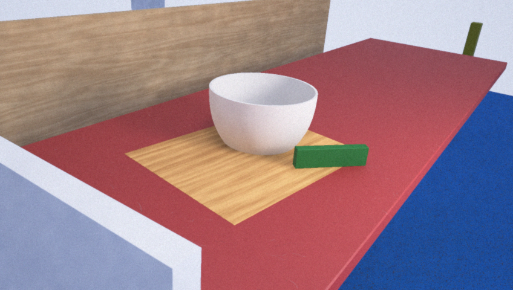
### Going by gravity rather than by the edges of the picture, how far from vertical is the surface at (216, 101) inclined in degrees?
2 degrees.

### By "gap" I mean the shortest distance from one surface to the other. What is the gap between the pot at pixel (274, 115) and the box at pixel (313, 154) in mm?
25 mm.

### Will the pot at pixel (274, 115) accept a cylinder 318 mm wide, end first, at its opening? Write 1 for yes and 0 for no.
0

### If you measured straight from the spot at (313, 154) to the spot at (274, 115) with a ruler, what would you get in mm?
94 mm.

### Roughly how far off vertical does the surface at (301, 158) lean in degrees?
0 degrees.

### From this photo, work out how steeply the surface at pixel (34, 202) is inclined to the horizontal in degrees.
90 degrees.

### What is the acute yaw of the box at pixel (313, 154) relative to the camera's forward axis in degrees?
76 degrees.

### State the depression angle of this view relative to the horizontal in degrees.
25 degrees.

